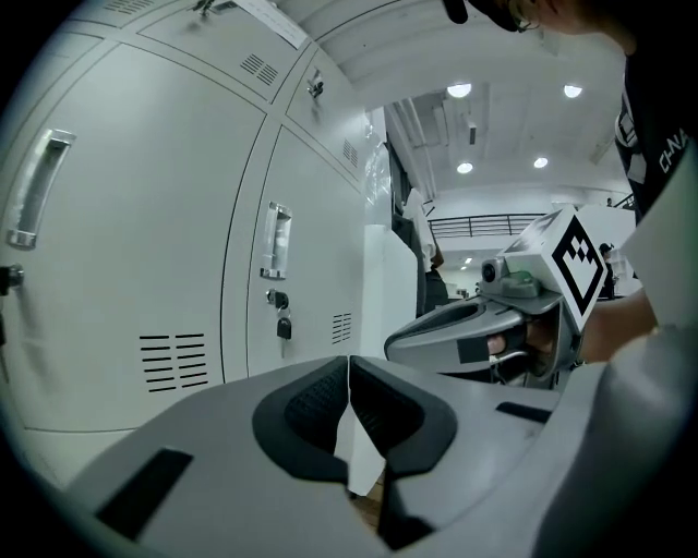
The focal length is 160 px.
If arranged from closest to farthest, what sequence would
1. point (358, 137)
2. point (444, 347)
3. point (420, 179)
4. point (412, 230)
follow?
point (444, 347) < point (358, 137) < point (412, 230) < point (420, 179)

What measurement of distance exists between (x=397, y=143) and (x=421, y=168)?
157.7 centimetres

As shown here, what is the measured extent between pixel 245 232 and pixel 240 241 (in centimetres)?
1.3

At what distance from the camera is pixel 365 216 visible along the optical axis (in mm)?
445

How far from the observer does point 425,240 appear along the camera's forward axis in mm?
1117

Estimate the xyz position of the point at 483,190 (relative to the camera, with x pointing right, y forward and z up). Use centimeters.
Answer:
(502.8, 469.7, 324.7)

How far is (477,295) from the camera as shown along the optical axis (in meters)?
0.14

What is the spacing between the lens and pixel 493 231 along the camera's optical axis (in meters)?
4.64

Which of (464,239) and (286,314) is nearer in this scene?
(286,314)

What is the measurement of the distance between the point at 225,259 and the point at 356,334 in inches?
13.11

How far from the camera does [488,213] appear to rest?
467.3 centimetres

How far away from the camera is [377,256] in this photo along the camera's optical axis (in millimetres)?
421

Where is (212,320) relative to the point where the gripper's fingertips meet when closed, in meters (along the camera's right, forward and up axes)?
(-0.156, 0.036, 0.006)

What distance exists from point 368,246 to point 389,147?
4.47 m

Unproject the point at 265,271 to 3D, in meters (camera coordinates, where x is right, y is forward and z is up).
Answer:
(-0.110, 0.205, 0.007)

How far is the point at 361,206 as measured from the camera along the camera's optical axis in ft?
1.40

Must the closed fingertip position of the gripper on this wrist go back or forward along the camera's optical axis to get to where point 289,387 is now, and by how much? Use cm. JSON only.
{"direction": "back", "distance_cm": 4.7}

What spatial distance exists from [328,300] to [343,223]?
169 millimetres

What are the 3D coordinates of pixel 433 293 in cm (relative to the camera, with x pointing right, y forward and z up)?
(62.2, 112.6, -12.2)

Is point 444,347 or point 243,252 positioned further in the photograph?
point 243,252

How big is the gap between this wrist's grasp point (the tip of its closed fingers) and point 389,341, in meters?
0.03

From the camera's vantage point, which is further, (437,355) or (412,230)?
(412,230)

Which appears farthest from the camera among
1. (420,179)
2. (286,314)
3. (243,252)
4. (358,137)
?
(420,179)

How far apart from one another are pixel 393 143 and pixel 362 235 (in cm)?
455.8

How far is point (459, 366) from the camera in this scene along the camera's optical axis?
0.09 meters

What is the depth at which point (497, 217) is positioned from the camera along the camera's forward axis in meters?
4.54

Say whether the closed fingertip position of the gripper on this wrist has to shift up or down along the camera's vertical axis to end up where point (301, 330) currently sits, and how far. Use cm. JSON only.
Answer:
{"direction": "down", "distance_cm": 3.4}
